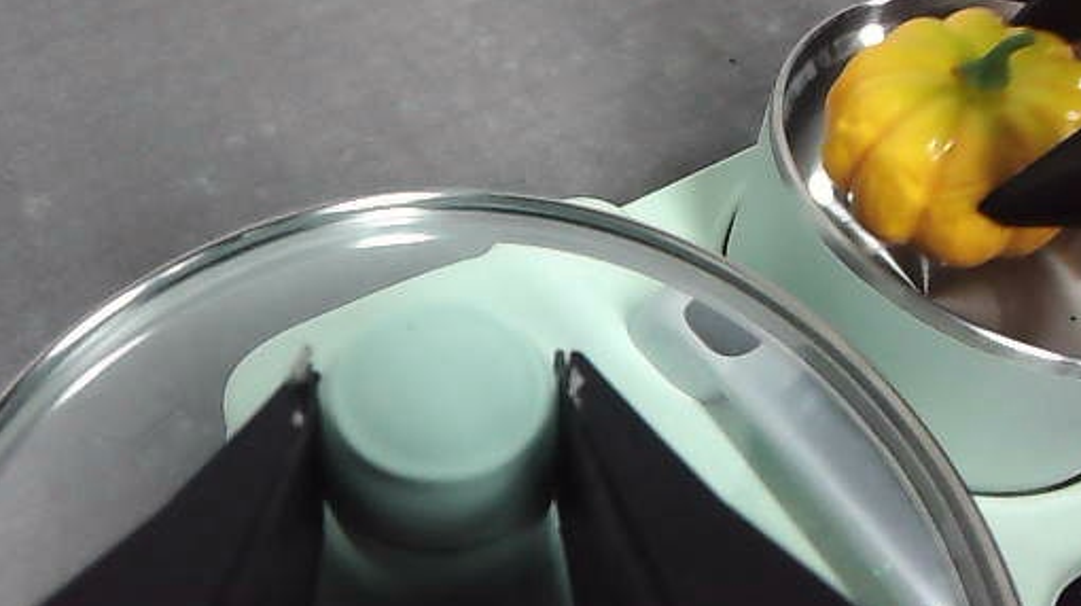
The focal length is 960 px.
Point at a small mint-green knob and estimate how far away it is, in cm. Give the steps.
Pixel: (439, 395)
Edges: (437, 306), (437, 549)
Span in pixels = 549 - 306 = 243 px
Physical span ≈ 2.9 cm
Depth = focal length × physical span / span in pixels = 960 × 2.9 / 243 = 11.5 cm
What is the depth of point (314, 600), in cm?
10.4
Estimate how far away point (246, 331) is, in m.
0.178
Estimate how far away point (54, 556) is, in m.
0.151
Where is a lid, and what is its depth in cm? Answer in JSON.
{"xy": [751, 388], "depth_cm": 17.1}
